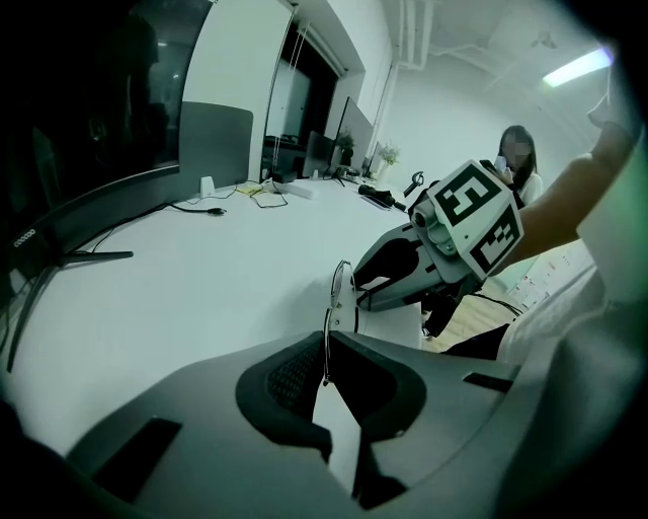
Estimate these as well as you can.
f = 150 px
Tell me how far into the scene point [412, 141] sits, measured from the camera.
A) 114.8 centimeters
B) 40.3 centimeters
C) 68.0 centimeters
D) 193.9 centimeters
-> D
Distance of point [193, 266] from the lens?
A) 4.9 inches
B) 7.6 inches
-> B
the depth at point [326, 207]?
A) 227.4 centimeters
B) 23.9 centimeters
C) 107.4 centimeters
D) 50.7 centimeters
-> D
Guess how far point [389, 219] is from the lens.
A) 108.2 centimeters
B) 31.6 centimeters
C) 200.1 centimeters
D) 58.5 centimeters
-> D
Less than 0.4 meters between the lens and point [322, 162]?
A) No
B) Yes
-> A
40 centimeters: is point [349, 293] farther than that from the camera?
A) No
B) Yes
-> A
